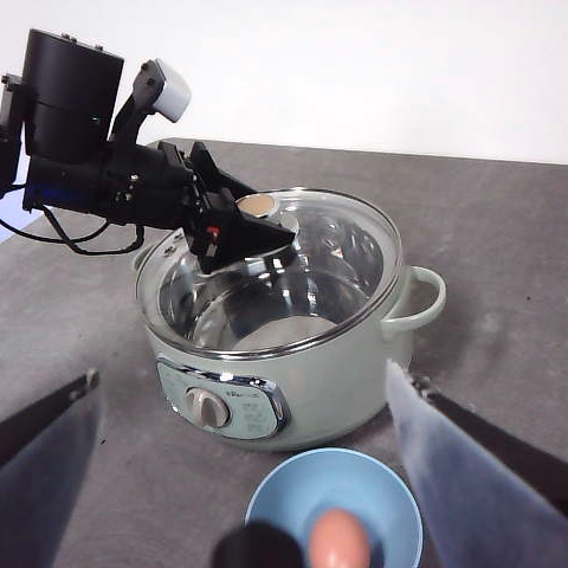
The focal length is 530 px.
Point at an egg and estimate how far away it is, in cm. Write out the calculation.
Location: (339, 541)
Endpoints: (309, 538), (367, 538)
Apparent size = 367 - 309 = 58 px
Physical size ~ 4.0 cm
Depth = focal length * physical size / apparent size = 530 * 4.0 / 58 = 36.6 cm
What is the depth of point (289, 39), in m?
0.839
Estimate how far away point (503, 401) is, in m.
0.472
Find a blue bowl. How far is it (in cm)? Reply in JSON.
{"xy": [315, 482], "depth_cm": 41.4}
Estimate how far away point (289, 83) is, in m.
0.891
